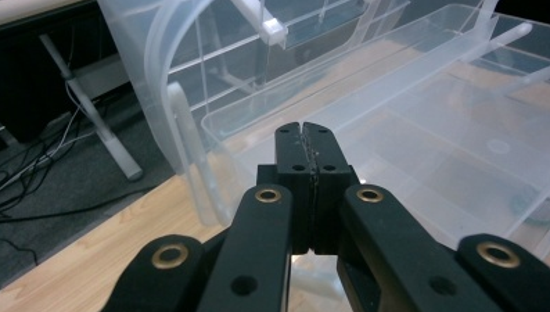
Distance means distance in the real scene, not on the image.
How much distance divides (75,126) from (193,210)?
1.69 m

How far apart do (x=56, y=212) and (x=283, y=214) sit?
1.53 meters

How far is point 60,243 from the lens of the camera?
1159 millimetres

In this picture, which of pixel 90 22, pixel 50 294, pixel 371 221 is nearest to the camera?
pixel 371 221

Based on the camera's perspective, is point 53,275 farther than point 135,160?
No

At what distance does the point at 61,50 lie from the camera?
145.2 centimetres

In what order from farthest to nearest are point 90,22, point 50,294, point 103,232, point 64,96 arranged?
point 64,96 → point 90,22 → point 103,232 → point 50,294

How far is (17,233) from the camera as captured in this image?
1.21m

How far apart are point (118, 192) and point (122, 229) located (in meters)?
1.07

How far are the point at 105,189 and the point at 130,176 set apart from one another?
0.12m

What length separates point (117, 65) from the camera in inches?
56.98

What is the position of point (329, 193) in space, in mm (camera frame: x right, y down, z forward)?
(16, 11, 87)

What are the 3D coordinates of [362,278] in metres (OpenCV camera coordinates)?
(0.022, 0.031, 0.076)

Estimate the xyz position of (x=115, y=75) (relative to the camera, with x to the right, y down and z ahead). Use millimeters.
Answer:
(-781, -395, 1467)

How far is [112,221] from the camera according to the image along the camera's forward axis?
0.38 m

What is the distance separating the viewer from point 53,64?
5.206ft

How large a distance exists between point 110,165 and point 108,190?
0.16 metres

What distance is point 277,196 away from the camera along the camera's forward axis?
78 mm

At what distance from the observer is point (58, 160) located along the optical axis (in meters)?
1.52

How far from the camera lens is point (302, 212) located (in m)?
0.09

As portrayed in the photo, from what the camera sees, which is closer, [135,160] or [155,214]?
[155,214]

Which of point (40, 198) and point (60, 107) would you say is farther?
point (60, 107)

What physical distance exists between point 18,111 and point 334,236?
2.03 meters
